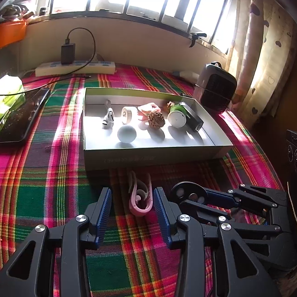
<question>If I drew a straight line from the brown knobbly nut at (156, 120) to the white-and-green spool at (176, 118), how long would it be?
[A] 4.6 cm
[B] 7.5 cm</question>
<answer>[A]</answer>
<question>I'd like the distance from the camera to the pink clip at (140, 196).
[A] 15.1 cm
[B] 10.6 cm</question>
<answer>[A]</answer>
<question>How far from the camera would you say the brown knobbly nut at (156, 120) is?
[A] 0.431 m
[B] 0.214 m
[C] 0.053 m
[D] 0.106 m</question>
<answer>[B]</answer>
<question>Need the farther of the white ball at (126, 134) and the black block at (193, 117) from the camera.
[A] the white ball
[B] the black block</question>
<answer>[B]</answer>
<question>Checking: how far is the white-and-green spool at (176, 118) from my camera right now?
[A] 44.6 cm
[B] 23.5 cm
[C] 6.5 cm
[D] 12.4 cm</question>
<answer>[B]</answer>
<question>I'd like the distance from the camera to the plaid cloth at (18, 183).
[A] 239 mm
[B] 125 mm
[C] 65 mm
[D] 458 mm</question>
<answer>[B]</answer>
